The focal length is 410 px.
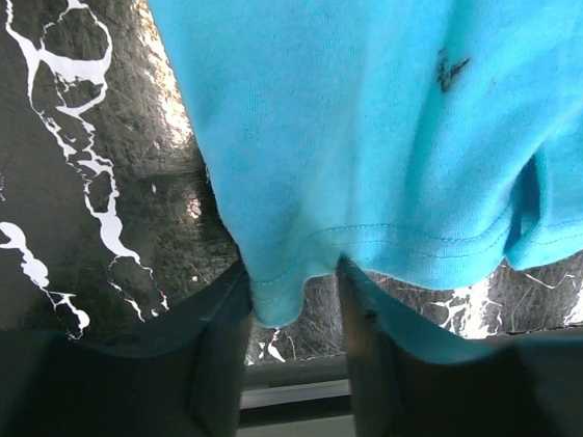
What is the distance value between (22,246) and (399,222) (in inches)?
5.14

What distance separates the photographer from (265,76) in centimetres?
10.6

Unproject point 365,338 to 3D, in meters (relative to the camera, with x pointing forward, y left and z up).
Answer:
(0.093, -0.017, -0.028)

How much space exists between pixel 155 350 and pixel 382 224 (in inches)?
3.52

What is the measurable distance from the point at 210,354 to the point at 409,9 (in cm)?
9.6

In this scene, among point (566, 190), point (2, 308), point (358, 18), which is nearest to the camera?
point (358, 18)

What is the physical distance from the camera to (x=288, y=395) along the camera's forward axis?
202 millimetres

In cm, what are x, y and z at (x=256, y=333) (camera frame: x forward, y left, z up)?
(17.0, 1.5, -4.8)

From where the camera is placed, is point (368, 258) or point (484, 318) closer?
point (368, 258)

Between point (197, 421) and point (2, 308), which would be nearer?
point (197, 421)

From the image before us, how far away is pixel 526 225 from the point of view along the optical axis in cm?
12.7

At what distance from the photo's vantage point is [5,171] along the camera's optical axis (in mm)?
128

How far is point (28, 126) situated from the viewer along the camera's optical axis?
121 millimetres

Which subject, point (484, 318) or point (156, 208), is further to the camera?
point (484, 318)

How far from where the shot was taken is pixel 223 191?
12.2cm

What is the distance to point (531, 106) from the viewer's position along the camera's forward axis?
4.42 inches

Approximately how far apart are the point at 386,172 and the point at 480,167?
0.028 m

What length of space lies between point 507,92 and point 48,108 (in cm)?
13.2

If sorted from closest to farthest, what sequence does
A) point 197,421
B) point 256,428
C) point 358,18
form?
point 197,421 → point 358,18 → point 256,428

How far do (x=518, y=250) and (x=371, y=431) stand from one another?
0.266ft

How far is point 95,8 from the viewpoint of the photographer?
0.107 metres

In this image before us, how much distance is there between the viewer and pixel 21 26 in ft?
0.353

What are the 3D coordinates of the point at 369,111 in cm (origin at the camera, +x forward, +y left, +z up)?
(11.6, -2.2, 3.1)
